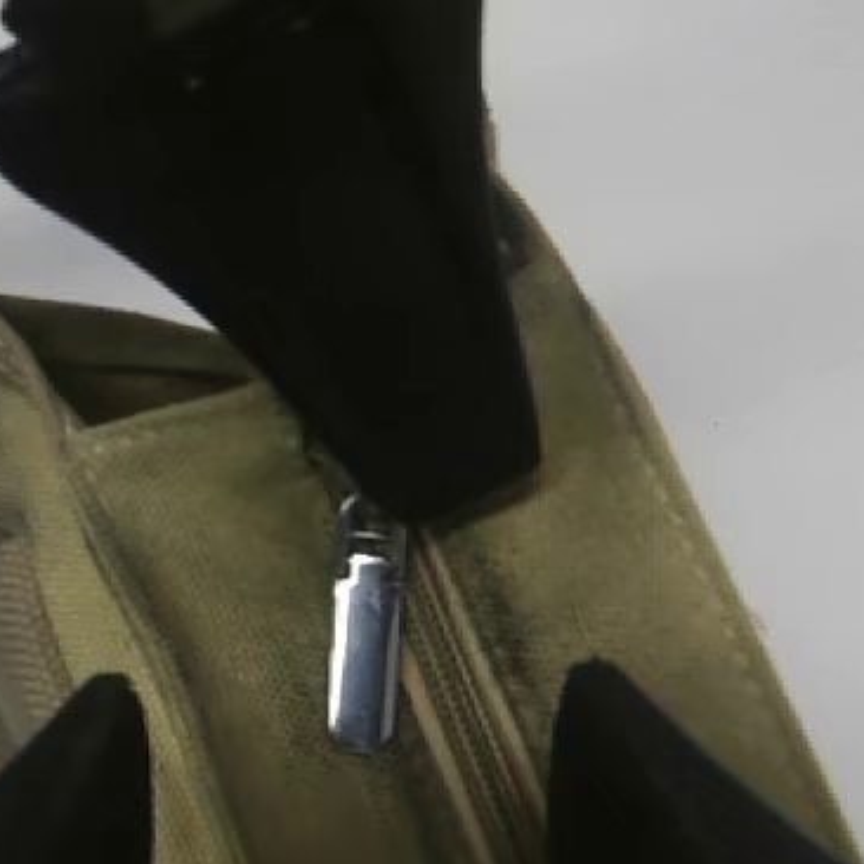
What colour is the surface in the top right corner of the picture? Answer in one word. Grey
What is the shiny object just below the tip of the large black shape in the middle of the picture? It is a silver metal zipper pull.
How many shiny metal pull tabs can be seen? Just one
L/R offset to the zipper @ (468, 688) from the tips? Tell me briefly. From here, 14 millimeters right.
